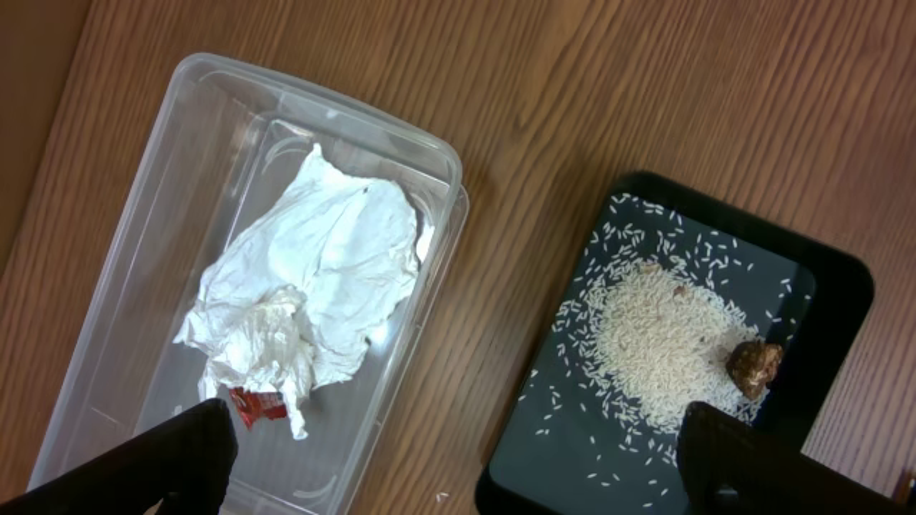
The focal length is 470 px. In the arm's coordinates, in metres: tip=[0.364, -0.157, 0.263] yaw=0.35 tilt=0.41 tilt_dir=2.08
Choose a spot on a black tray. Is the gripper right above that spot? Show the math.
Black tray: at (536, 481)
Going straight down, the gripper lands at: (479, 292)
Offset right in the picture ≈ 0.047 m
Offset up in the picture ≈ -0.148 m
Picture right, in the arm's axes = (cos(yaw), sin(yaw)) = (cos(0.35), sin(0.35)) = (0.939, 0.343)
Picture up, in the arm's axes = (-sin(yaw), cos(yaw)) = (-0.343, 0.939)
Move = offset right · picture right + offset up · picture up = 0.047 · (0.939, 0.343) + (-0.148) · (-0.343, 0.939) = (0.095, -0.123) m
New position = tip + move = (0.364, -0.157) + (0.095, -0.123) = (0.459, -0.280) m
Distance to move = √(0.095² + (-0.123)²) = 0.155 m
Lined up (within 0.02 m)? 0.155 ≥ 0.02, so no
